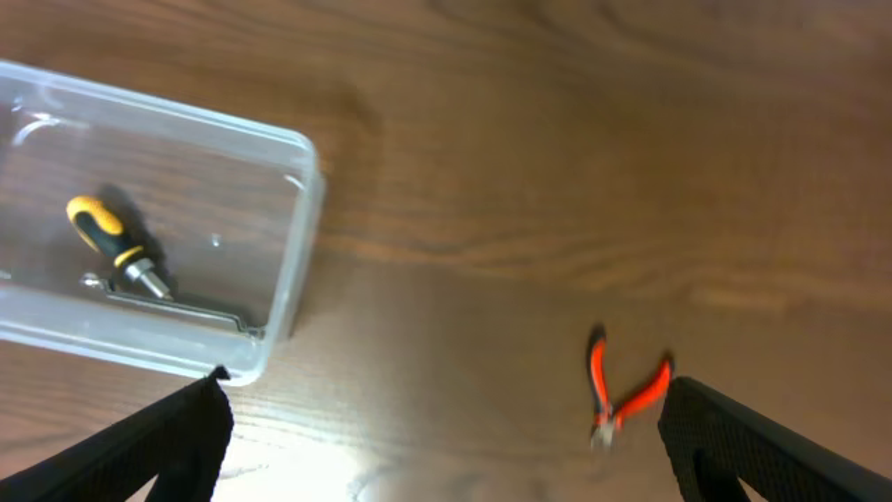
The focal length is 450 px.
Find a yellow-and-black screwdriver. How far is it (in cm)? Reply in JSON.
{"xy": [101, 229], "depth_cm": 37.5}
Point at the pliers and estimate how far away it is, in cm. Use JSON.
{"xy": [608, 419], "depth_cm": 42.0}
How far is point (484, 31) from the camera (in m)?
0.441
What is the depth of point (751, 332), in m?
0.438
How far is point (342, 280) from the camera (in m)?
0.420
